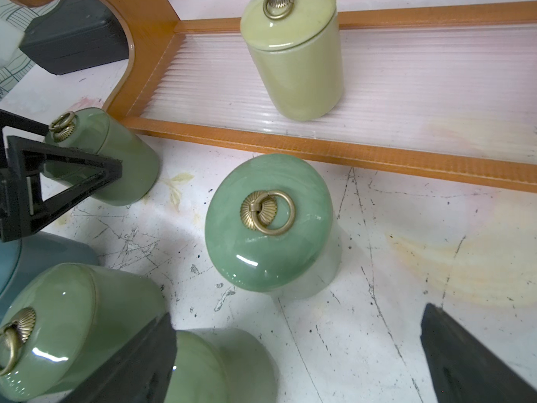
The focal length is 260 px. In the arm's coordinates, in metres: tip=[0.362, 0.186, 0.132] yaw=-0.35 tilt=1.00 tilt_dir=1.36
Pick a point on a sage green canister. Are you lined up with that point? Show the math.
Sage green canister: at (290, 34)
Where the gripper would land if it went straight down: (331, 332)
Offset right in the image ≈ -0.007 m
Offset up in the image ≈ 0.173 m
Image right, in the arm's axes = (cos(yaw), sin(yaw)) = (cos(-0.35), sin(-0.35)) = (0.939, -0.343)
Image up, in the arm's axes = (-sin(yaw), cos(yaw)) = (0.343, 0.939)
Move = offset right × image right + offset up × image up = -0.007 × (0.939, -0.343) + 0.173 × (0.343, 0.939) = (0.053, 0.165) m
Target = tip + move = (0.362, 0.186) + (0.053, 0.165) = (0.415, 0.351) m
Distance to move = √(0.053² + 0.165²) = 0.173 m
Lined up (within 0.02 m)? 0.173 ≥ 0.02, so no
